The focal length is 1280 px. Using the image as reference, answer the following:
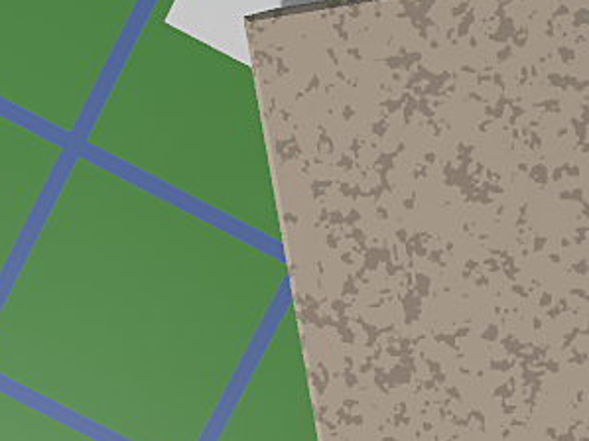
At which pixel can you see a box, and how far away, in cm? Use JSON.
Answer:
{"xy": [513, 258], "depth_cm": 17.0}

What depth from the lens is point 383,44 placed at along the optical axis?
166mm

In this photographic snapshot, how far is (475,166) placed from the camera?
16.8 cm

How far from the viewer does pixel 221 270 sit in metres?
0.214

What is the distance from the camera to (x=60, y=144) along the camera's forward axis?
21.3 cm

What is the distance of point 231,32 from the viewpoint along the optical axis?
206mm
